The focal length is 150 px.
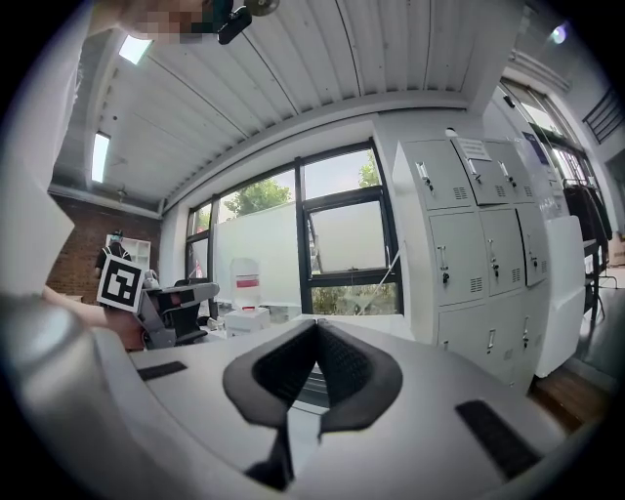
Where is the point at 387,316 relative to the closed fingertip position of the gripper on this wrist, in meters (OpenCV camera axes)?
(0.265, 0.200, 0.383)

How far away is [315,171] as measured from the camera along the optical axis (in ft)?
5.622

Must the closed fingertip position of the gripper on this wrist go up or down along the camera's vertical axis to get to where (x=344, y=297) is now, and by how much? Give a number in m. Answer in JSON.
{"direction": "down", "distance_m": 0.459}

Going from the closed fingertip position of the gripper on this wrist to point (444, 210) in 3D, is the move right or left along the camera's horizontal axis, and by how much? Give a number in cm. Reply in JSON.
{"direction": "right", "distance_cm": 61.1}

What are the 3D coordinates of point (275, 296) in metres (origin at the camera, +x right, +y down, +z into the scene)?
(-0.493, 0.567, 1.674)

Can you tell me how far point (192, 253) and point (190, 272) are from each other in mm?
390

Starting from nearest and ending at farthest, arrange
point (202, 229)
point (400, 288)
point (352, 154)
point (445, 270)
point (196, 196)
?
point (445, 270) < point (400, 288) < point (352, 154) < point (196, 196) < point (202, 229)

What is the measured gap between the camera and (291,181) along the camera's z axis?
180.0 centimetres

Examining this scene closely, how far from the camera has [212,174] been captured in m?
1.859

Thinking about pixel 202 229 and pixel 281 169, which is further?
pixel 202 229

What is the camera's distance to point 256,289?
3.890ft

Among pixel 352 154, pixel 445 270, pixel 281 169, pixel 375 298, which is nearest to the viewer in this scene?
pixel 445 270

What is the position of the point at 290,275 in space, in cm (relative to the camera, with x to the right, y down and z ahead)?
(-30.2, 30.7, 163.2)

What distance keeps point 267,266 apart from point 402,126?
213.1cm

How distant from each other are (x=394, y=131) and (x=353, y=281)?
150.8 cm

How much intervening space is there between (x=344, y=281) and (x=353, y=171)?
4.019ft

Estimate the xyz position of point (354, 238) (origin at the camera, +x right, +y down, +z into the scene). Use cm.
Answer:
(40.6, -10.7, 156.8)

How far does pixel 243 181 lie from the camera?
2050mm

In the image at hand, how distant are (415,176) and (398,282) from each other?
907 mm

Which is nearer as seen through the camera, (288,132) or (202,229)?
(288,132)

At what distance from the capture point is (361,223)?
153.3 centimetres

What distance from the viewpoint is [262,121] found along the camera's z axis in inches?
54.98

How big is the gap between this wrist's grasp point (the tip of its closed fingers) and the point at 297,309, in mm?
1633

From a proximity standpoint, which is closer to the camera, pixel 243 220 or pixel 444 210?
pixel 444 210

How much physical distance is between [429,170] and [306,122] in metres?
1.377

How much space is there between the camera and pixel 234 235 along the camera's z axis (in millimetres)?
2013

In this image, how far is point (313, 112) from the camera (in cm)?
128.8
